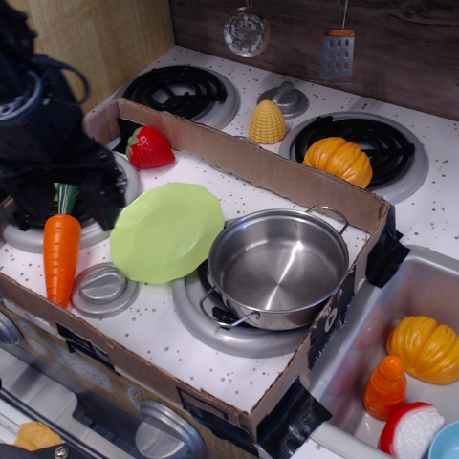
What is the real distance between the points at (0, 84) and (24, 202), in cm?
10.8
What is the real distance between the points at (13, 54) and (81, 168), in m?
0.083
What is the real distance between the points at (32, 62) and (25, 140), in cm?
4.5
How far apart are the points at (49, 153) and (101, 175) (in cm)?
3.3
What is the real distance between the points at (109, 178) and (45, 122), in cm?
4.9
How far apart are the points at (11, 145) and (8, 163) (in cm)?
3.7
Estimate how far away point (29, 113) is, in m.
0.326
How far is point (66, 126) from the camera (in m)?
0.359
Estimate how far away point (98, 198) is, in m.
0.360
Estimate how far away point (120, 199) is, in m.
0.398
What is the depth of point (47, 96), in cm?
33.8
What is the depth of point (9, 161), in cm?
38.0
